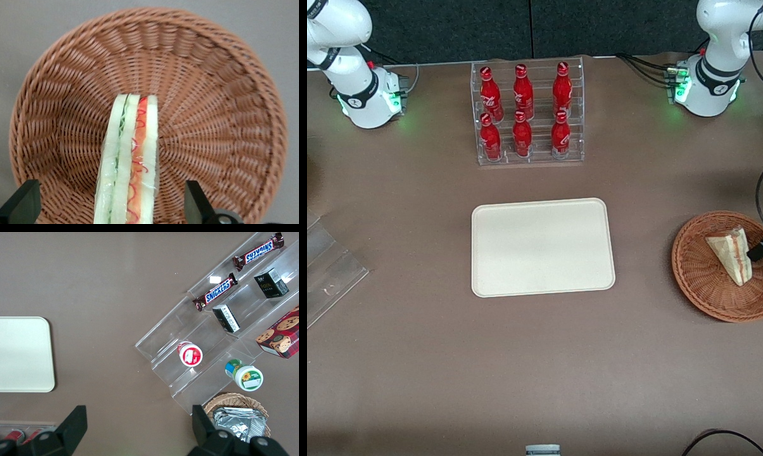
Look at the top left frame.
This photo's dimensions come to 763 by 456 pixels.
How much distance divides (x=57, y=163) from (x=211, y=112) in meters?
0.197

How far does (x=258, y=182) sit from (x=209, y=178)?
56 millimetres

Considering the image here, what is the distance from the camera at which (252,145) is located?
0.291 m

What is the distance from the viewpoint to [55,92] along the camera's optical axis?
27.3cm

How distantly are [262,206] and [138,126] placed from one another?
163mm

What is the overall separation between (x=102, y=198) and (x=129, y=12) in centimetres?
17.5

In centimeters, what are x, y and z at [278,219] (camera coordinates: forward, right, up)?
(34.7, 17.3, -14.5)

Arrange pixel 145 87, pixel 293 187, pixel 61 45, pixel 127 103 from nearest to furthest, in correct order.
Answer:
pixel 61 45 < pixel 127 103 < pixel 145 87 < pixel 293 187

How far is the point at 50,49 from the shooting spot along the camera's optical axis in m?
0.240

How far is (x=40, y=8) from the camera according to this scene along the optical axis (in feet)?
0.919

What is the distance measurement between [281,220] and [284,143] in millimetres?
144

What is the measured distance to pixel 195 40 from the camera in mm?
259

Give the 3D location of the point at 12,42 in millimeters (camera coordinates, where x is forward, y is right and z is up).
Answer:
(285, -166, 84)

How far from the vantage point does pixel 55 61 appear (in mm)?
242

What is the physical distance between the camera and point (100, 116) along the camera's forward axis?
0.959 feet

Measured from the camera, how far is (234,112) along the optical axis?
301mm

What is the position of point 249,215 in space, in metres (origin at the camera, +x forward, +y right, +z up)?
(0.284, 0.110, -0.115)

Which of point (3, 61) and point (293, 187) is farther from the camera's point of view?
point (293, 187)

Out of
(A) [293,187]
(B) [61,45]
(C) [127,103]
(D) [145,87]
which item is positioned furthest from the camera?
(A) [293,187]

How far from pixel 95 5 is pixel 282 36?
0.229m

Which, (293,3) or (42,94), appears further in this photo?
(293,3)

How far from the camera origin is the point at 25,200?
0.409 ft

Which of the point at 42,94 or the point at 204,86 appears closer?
the point at 42,94
